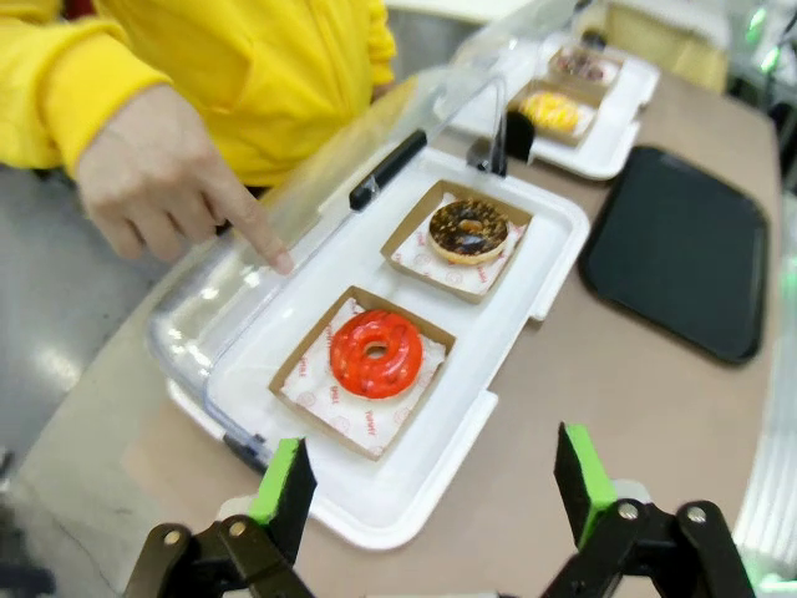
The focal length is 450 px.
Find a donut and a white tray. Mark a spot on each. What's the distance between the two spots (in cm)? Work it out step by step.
Donut: at (377, 348), depth ≈ 44.7 cm
White tray: at (599, 156), depth ≈ 61.3 cm
Offset in the image plane ≈ 42.2 cm
Depth offset = 61.3 − 44.7 = 16.6 cm
Distance = √(offset in the image plane² + depth offset²) = √(42.2² + 16.6²) = 45.3 cm
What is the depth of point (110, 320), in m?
1.672
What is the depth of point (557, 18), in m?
0.539
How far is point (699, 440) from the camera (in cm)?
38.1
